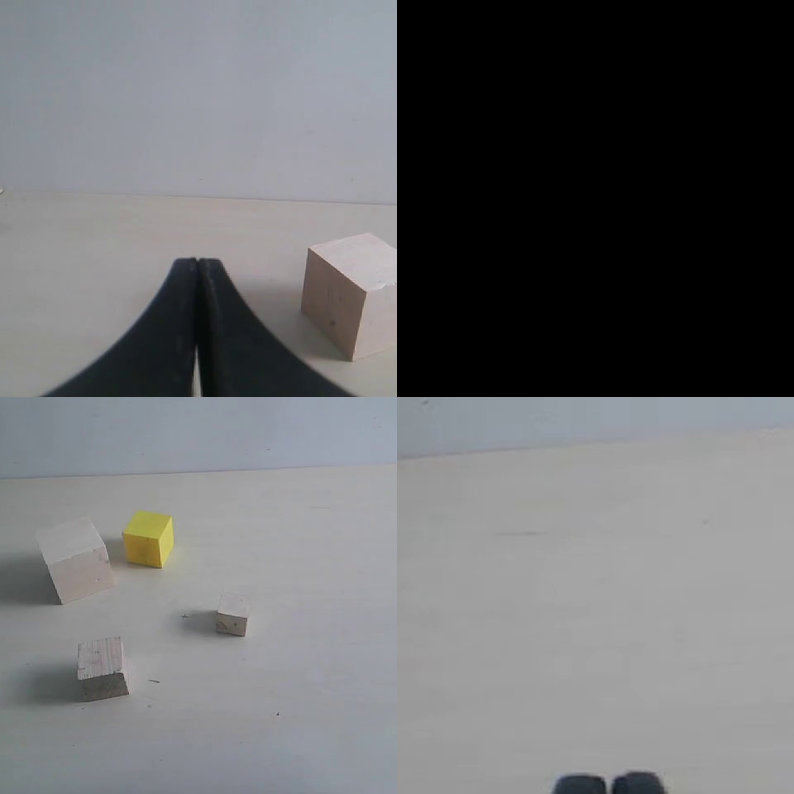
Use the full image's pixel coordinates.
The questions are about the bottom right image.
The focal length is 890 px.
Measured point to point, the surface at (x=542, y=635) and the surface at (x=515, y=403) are 261 millimeters apart.
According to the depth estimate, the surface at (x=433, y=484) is 649 millimeters from the camera.
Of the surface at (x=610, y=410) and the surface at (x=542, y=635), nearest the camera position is the surface at (x=542, y=635).
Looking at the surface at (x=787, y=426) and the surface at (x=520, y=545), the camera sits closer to the surface at (x=520, y=545).
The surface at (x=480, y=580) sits 531 millimeters from the camera.
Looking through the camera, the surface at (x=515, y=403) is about 675 millimeters away.
